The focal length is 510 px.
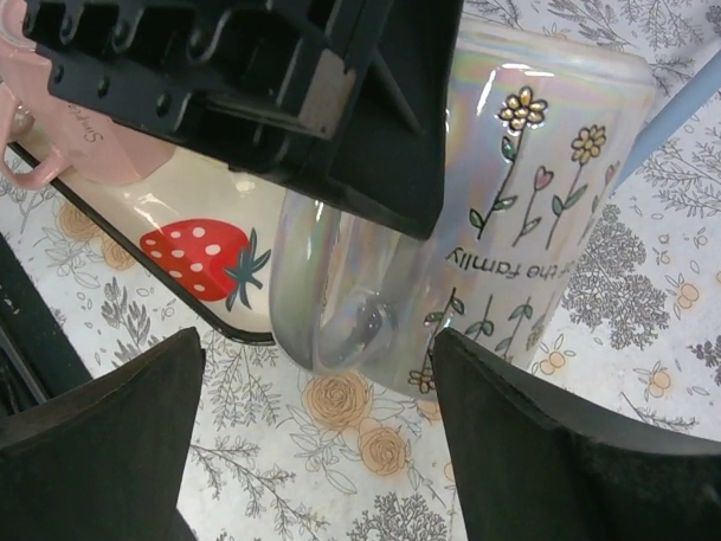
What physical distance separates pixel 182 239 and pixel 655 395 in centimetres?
30.7

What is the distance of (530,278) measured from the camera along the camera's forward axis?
16.0cm

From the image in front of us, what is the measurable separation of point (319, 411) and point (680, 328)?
22.6 cm

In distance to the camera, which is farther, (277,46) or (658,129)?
(658,129)

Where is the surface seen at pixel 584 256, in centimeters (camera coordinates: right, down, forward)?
(14.2, -0.9, 33.9)

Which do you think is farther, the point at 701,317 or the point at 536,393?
the point at 701,317

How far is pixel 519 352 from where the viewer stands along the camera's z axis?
7.00 inches

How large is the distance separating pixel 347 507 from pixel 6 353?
23.8 centimetres

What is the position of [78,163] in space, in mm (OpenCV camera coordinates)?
(-185, -70, 321)

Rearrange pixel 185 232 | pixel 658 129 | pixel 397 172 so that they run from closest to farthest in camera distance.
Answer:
pixel 397 172 → pixel 658 129 → pixel 185 232

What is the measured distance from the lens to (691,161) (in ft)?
1.19

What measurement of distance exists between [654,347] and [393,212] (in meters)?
0.27

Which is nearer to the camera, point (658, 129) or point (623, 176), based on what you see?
point (658, 129)

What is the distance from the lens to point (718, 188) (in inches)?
14.00

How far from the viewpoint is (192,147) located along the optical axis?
0.08 metres

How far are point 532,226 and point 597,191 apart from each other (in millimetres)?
21

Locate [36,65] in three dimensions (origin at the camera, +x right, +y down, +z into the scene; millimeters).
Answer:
(-166, -105, 248)

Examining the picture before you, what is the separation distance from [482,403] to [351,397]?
0.694 feet

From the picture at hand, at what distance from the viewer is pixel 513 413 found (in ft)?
0.29

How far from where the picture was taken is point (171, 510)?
114 millimetres

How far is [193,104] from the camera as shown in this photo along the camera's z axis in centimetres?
6.8

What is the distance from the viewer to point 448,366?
133 millimetres

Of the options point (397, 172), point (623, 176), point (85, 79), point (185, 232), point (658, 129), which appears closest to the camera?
point (85, 79)
